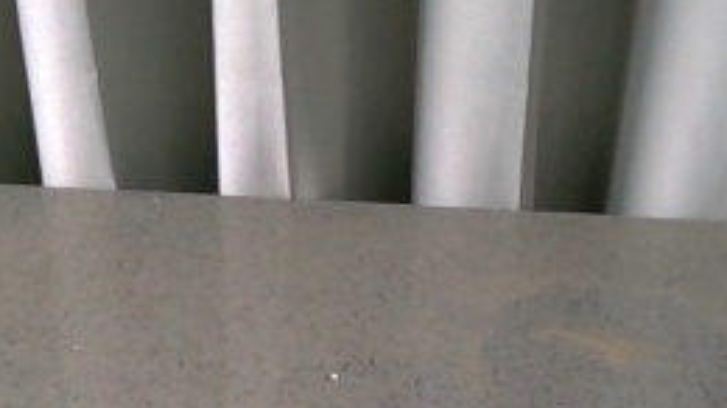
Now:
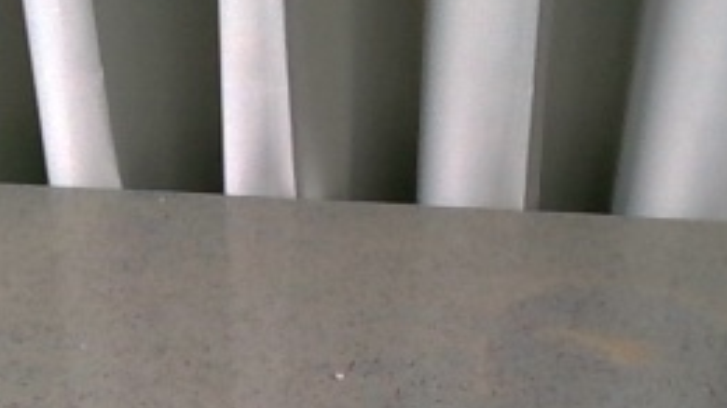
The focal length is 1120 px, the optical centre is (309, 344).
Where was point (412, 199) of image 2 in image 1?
[407, 199]
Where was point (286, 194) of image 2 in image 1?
[281, 194]
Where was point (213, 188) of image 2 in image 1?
[208, 188]
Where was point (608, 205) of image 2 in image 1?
[603, 204]
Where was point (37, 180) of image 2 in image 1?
[31, 180]
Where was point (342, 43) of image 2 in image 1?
[336, 43]
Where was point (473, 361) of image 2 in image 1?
[468, 362]
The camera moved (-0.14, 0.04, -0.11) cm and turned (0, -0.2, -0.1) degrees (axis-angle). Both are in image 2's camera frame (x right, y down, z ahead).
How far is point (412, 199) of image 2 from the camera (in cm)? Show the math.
Same point in image 1: (407, 199)
Lens distortion: small
Corrected for the turn = (407, 199) rotated by (0, 0.2, 0.1) degrees = (411, 199)
Disparity in x = 411 - 412 = -1 px, too small to triangulate
Estimated depth ≈ 76.9 cm
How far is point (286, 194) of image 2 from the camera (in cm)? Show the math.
Same point in image 1: (281, 194)
Lens distortion: small
Corrected for the turn = (281, 194) rotated by (0, 0.2, 0.1) degrees = (285, 194)
Disparity in x = 285 - 286 = -1 px, too small to triangulate
Estimated depth ≈ 74.3 cm
